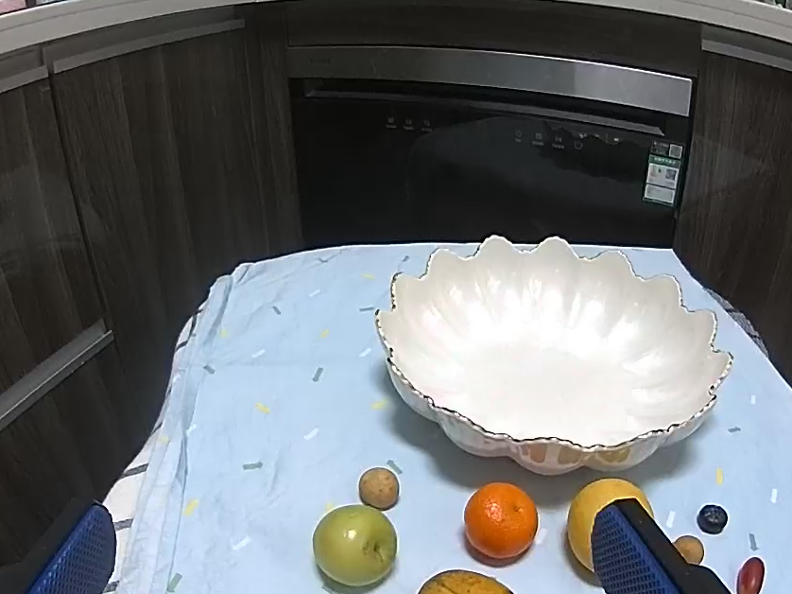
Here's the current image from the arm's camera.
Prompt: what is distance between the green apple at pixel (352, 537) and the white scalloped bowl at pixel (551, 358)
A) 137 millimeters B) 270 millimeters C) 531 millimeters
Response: B)

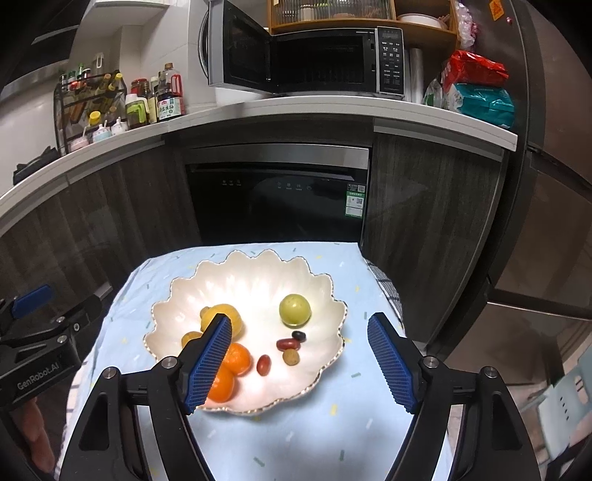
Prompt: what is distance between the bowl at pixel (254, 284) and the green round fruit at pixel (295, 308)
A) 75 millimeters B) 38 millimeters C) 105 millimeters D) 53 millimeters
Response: C)

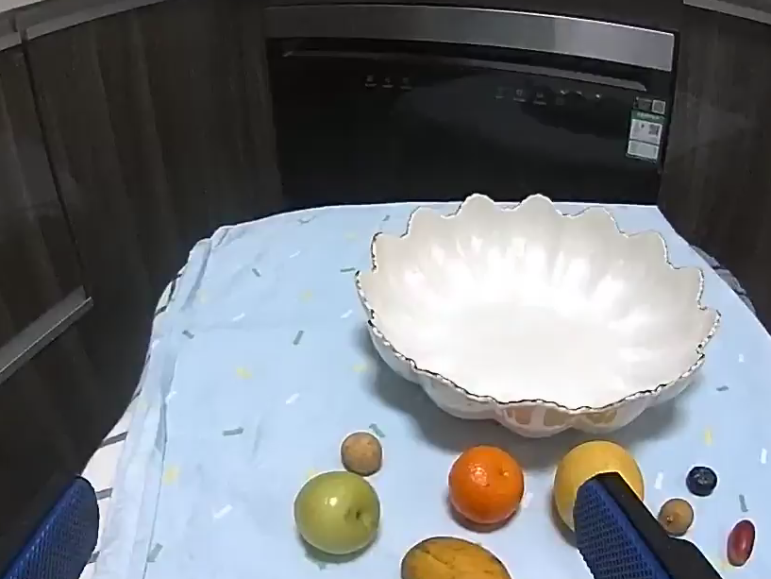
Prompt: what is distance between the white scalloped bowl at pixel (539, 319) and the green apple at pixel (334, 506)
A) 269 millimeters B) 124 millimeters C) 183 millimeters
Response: A)

